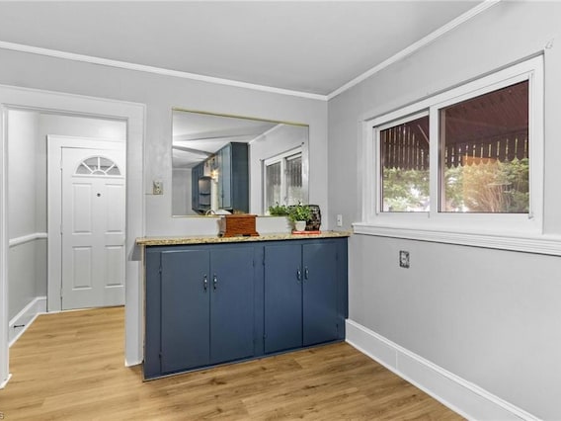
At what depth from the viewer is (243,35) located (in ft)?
7.42

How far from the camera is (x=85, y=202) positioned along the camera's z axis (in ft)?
13.3

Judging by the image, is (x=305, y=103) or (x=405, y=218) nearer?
(x=405, y=218)

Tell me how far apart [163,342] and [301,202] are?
176 centimetres

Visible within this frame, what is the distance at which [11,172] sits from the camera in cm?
314

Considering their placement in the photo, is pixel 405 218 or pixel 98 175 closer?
pixel 405 218

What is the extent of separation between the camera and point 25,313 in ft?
11.4

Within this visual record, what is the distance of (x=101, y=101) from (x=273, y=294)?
6.81 ft

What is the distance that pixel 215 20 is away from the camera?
2.08 metres

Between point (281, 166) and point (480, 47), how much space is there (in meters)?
1.85

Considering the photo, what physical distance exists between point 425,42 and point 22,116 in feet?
12.3

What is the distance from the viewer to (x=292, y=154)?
3357mm

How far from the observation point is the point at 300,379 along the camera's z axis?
96.8 inches

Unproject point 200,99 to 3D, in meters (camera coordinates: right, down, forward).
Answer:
(-0.70, -0.98, 2.95)

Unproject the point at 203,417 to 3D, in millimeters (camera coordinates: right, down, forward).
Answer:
(-461, 1246, 2014)

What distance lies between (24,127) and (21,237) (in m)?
1.13

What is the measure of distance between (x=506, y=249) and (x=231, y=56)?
2.25m

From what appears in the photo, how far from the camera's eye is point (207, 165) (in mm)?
2979

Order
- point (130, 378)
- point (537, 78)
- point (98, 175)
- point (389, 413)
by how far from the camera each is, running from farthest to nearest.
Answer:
point (98, 175)
point (130, 378)
point (389, 413)
point (537, 78)

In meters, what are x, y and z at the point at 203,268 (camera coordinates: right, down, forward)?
(-0.59, 0.45, 2.59)

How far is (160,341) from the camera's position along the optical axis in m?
2.47

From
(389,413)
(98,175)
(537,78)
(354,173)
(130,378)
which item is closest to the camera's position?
(537,78)

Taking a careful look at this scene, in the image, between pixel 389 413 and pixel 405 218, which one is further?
pixel 405 218
